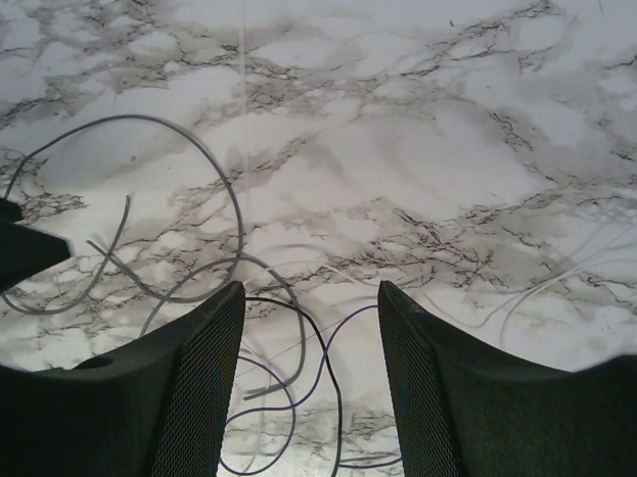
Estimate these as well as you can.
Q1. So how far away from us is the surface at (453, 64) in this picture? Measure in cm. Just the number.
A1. 31.2

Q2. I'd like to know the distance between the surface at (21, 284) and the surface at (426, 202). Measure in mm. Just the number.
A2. 340

